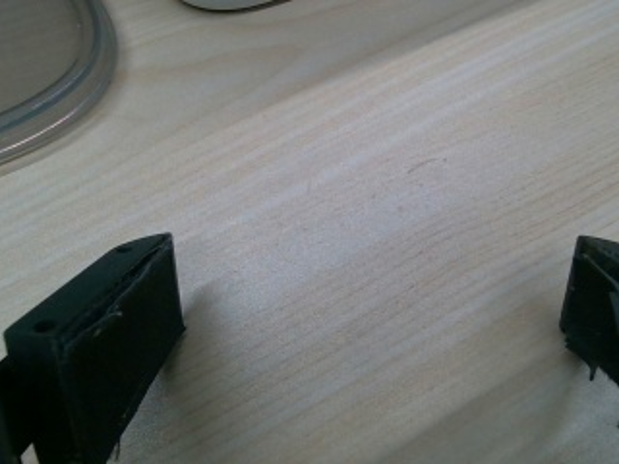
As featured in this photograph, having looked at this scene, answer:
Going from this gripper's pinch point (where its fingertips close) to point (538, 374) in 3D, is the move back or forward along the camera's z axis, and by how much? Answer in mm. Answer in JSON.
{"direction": "back", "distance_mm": 23}

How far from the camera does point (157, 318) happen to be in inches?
3.13

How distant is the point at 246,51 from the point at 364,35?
0.131 ft

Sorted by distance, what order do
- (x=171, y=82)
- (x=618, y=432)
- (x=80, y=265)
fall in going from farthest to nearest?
1. (x=171, y=82)
2. (x=80, y=265)
3. (x=618, y=432)

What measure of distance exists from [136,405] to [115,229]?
0.177ft

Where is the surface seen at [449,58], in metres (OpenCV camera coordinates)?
(0.046, -0.057, 0.134)

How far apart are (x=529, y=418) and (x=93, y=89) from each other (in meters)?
0.15

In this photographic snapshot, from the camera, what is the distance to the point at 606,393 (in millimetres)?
87

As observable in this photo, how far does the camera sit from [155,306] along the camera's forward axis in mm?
79

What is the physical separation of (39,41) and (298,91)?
9.0 centimetres

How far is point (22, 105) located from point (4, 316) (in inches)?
2.59

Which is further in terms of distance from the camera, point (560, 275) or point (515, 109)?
point (515, 109)

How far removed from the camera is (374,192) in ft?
0.37

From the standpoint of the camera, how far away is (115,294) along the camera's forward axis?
0.227ft

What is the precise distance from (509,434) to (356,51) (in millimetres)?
118

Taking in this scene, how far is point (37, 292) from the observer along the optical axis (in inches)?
4.17

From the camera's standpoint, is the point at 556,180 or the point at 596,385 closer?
the point at 596,385

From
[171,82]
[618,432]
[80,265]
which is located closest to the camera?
[618,432]

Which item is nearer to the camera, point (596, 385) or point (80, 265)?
point (596, 385)

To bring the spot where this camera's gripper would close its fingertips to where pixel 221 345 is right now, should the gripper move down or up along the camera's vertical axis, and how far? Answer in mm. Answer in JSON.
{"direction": "down", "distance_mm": 18}

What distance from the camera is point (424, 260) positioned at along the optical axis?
0.339ft

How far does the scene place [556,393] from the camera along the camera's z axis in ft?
0.29

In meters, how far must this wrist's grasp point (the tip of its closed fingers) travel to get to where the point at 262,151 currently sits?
0.04

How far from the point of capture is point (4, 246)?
0.368 ft

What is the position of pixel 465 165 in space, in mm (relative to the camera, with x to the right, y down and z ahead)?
(44, -19, 115)

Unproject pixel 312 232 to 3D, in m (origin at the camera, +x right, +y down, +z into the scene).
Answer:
(0.001, 0.000, 0.109)

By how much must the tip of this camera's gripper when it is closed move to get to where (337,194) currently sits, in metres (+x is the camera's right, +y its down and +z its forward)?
(-0.008, -0.018, 0.001)
